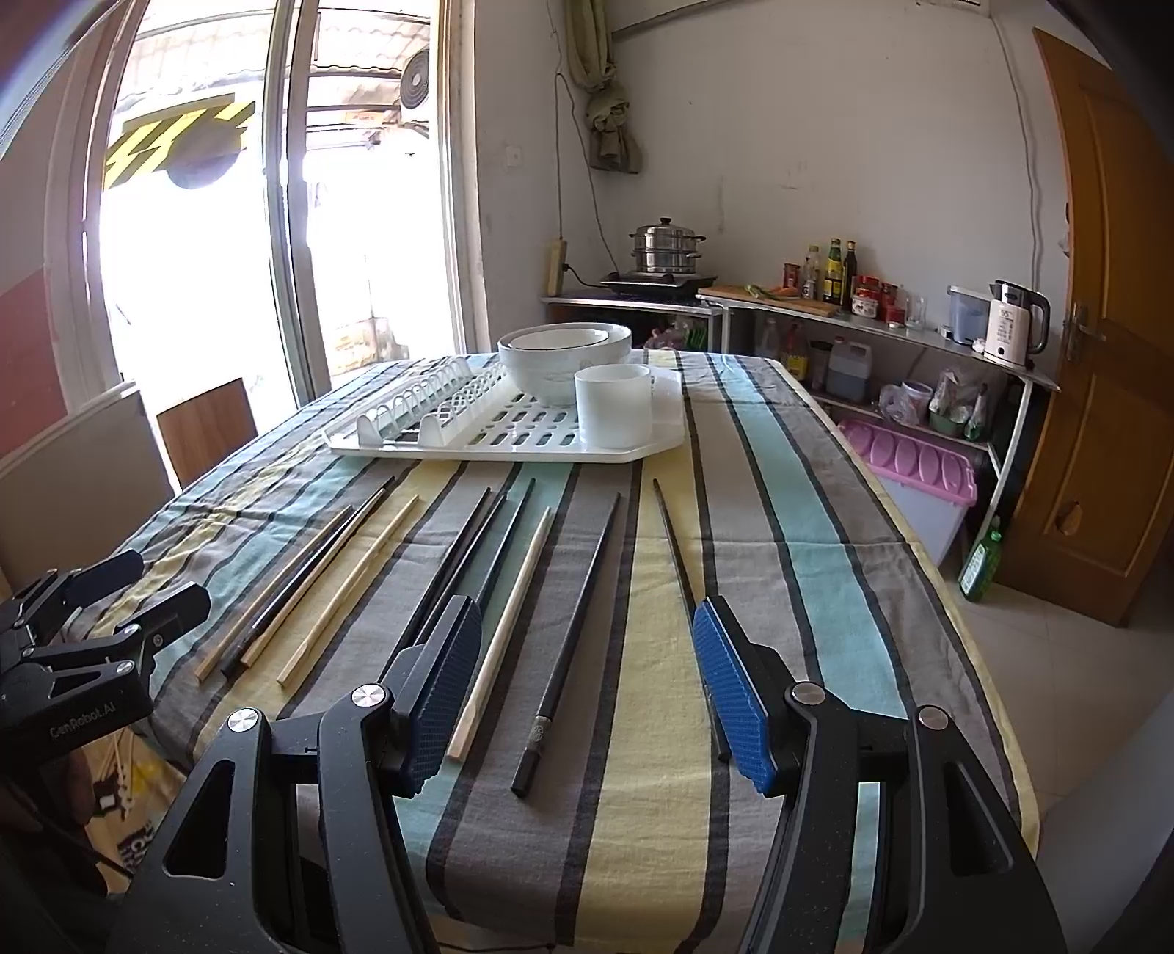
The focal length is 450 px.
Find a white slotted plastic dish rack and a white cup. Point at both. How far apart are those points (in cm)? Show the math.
White slotted plastic dish rack: at (438, 428), depth ~ 41.5 cm
White cup: at (613, 395), depth ~ 37.0 cm
Difference across the image ~ 16.5 cm
Depth difference = 41.5 - 37.0 = 4.5 cm
Distance = sqrt(difference across the image**2 + depth difference**2) = sqrt(16.5**2 + 4.5**2) = 17.1 cm
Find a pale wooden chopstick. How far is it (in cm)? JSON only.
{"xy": [511, 617], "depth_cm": 23.8}
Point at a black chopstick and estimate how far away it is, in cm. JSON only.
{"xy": [548, 707], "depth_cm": 18.9}
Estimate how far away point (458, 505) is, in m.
0.34
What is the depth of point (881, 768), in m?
0.06
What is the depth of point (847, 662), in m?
0.20
